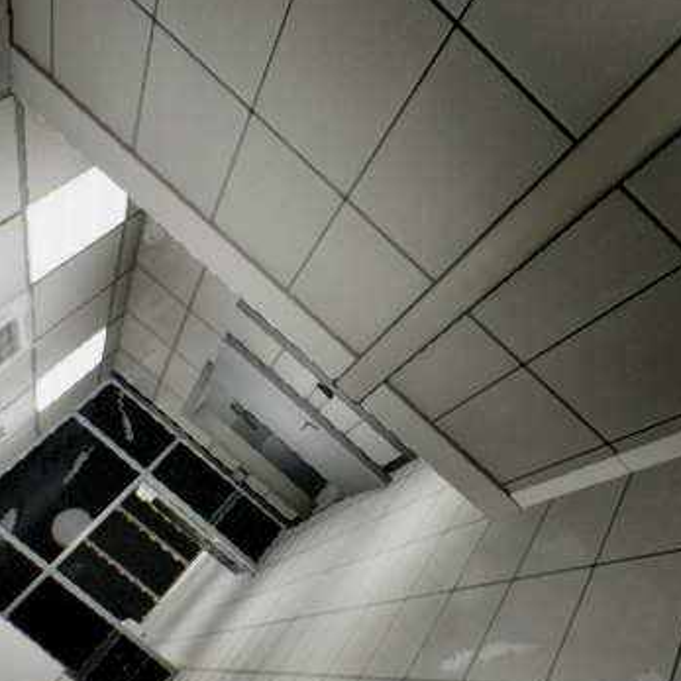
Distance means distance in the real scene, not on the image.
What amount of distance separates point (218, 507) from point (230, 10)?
24.1 ft

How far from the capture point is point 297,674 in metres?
4.01

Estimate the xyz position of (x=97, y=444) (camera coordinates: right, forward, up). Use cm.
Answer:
(-321, 844, -142)

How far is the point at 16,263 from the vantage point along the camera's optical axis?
4581 mm

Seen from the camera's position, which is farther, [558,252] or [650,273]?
[558,252]

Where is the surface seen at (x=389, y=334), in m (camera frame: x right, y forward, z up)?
(0.23, 2.81, 0.02)

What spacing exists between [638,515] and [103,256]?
16.0 ft

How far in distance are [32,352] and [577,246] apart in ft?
17.6

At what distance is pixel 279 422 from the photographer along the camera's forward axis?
654 centimetres

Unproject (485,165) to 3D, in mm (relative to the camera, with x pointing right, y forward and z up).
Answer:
(480, 2086, 560)

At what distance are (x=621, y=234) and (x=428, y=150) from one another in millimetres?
691

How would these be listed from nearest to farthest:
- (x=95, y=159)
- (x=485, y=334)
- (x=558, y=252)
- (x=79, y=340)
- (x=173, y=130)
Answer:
(x=558, y=252)
(x=485, y=334)
(x=173, y=130)
(x=95, y=159)
(x=79, y=340)

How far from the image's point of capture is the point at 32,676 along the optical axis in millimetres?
4351

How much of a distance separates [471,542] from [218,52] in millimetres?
2596

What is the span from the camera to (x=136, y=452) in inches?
338

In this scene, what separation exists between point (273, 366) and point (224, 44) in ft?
13.3

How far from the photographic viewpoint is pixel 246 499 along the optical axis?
8.85 metres

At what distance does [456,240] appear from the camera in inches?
92.2

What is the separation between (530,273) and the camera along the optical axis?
88.1 inches

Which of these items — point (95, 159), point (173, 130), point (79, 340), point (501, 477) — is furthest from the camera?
point (79, 340)

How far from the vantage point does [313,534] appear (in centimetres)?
715

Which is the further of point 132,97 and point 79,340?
point 79,340

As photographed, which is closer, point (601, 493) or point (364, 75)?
point (364, 75)
